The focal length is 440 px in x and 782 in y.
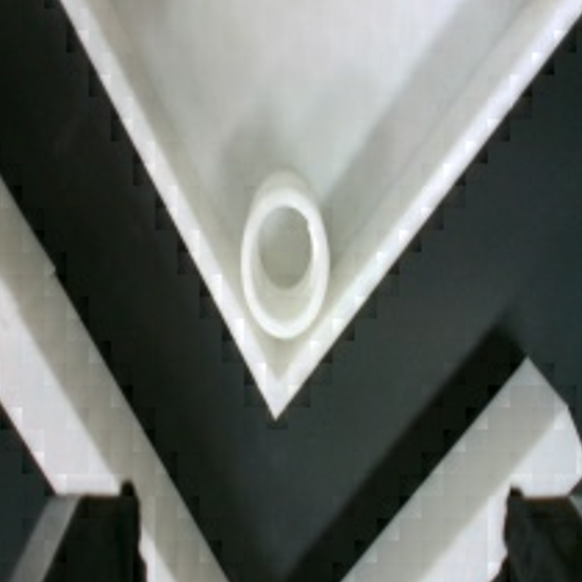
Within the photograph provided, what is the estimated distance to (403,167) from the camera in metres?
0.182

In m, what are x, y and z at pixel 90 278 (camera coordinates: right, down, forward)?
(-0.084, -0.003, 0.184)

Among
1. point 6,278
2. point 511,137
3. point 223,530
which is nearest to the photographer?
point 6,278

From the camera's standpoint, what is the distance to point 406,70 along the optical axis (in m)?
0.175

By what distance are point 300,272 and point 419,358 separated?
5.9 cm

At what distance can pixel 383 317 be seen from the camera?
193mm

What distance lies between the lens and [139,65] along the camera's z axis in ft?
0.552

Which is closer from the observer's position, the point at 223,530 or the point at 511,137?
the point at 511,137

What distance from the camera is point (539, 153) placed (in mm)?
186

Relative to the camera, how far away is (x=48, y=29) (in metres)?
0.167

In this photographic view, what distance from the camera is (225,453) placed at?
0.659ft

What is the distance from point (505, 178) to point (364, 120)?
0.206ft

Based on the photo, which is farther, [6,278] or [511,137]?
[511,137]

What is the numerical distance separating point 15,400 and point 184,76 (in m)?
0.094

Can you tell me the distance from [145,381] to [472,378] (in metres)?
0.147

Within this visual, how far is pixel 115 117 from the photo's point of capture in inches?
6.83

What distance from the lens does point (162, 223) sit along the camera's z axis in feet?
0.596

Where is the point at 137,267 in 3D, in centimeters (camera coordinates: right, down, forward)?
(-6.4, -0.6, 18.4)

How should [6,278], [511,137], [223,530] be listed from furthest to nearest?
1. [223,530]
2. [511,137]
3. [6,278]

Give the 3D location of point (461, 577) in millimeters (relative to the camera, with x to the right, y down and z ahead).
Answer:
(72, 68, 186)

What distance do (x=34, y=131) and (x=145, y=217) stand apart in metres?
0.045

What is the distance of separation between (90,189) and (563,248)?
20.3cm

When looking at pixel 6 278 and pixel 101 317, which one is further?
pixel 101 317
